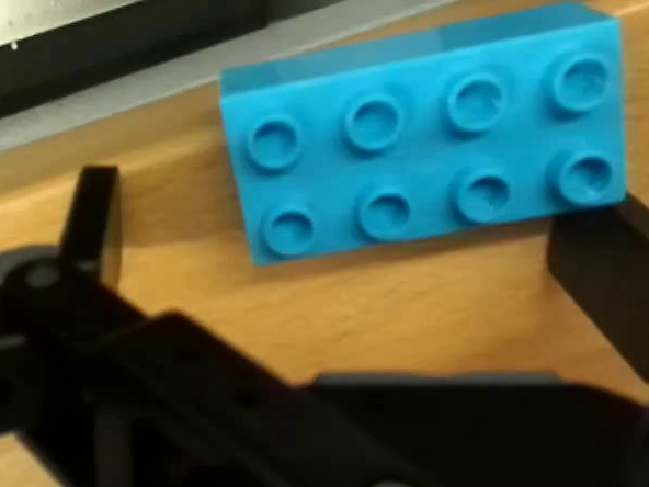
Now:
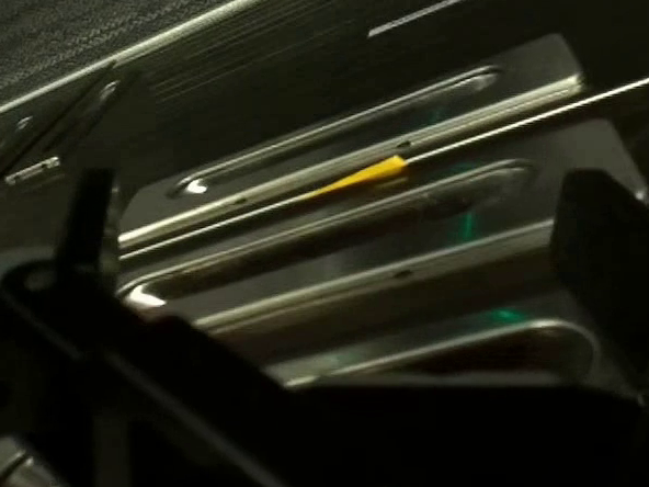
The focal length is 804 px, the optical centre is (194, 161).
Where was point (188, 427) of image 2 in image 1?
on the gripper
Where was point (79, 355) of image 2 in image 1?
on the gripper
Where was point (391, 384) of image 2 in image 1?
on the gripper
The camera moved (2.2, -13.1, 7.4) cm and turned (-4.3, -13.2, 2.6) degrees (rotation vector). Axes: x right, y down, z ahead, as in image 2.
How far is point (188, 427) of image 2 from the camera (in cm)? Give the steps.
Same point in image 1: it moves with the camera, so can't triangulate
Depth ~ 8.1 cm
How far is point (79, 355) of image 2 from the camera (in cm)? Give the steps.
Same point in image 1: it moves with the camera, so can't triangulate
Depth ~ 9.6 cm
